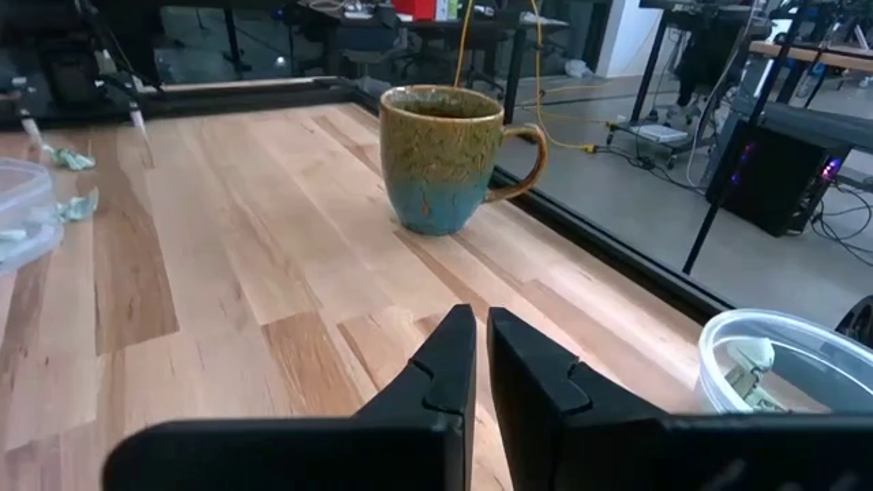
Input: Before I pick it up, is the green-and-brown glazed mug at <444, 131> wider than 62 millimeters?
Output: yes
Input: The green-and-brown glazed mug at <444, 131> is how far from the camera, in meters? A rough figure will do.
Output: 0.33
